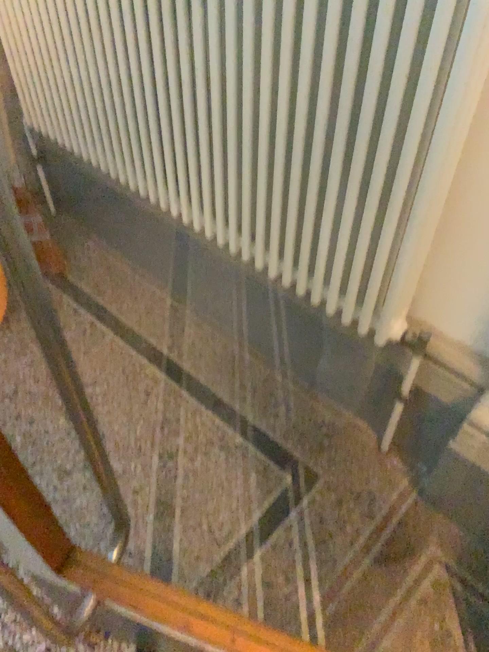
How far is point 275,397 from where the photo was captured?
163 centimetres

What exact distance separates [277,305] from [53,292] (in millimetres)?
844

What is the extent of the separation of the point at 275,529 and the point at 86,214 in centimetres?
141

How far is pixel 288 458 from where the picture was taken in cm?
150

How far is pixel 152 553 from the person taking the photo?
1.34m

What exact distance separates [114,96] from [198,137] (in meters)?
0.31

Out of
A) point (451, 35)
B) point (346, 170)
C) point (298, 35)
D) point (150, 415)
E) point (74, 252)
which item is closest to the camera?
point (451, 35)

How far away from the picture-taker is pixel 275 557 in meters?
1.32

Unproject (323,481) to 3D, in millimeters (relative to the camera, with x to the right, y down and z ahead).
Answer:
(214, 434, 1454)

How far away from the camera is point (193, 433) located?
1.56 m

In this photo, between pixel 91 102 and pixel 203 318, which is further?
pixel 203 318

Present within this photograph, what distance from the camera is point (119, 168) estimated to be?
5.40 feet

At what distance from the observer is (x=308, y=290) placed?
128cm

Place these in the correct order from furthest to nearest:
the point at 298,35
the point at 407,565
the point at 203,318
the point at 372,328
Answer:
the point at 203,318 → the point at 407,565 → the point at 372,328 → the point at 298,35

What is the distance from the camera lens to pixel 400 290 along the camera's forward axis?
3.53 feet

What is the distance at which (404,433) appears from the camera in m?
1.49

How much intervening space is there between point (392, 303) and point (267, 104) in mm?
475

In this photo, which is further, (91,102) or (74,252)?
(74,252)

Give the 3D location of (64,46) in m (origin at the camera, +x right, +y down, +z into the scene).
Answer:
(-0.48, -0.73, 1.45)

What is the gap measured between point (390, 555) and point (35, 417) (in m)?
1.04

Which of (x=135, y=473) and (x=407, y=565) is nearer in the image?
(x=407, y=565)

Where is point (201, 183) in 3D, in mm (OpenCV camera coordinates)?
(-109, -351, 1407)

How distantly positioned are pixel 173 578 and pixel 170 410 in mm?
471
